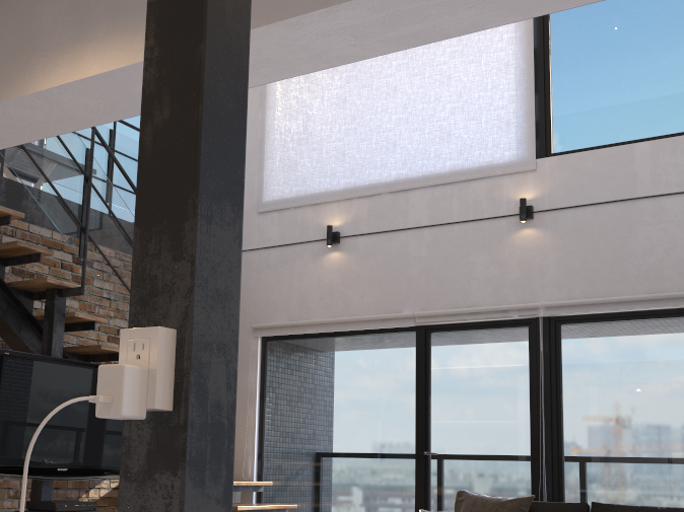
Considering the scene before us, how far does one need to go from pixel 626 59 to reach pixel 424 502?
3.76 m

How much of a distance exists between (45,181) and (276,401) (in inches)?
125

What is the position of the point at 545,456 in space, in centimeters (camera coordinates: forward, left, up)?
(669, -151, -149)

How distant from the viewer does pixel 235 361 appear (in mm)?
1110

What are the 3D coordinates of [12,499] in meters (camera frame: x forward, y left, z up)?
(6.36, 2.41, -1.78)

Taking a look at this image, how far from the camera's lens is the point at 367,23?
287 cm

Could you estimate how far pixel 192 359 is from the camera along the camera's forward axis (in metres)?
1.04

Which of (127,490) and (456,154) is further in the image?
(456,154)

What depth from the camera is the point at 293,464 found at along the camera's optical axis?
25.4 feet

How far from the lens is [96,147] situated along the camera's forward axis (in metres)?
7.71

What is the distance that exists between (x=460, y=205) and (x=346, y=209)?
3.48 ft

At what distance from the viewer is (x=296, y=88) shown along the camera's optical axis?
8.52 m

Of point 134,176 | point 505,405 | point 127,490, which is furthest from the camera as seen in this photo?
point 134,176

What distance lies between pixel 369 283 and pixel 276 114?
78.4 inches

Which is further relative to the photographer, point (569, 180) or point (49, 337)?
point (569, 180)

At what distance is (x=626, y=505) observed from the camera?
592cm

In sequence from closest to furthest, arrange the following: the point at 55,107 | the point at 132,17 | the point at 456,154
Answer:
the point at 132,17, the point at 55,107, the point at 456,154

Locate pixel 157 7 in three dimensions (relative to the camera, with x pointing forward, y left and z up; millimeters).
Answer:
(1176, 239, 321)

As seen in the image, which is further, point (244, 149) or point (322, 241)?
point (322, 241)

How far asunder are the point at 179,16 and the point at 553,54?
6.67 meters

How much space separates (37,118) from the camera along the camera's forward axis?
143 inches

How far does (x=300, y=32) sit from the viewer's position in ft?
9.60

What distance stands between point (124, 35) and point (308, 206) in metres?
5.02
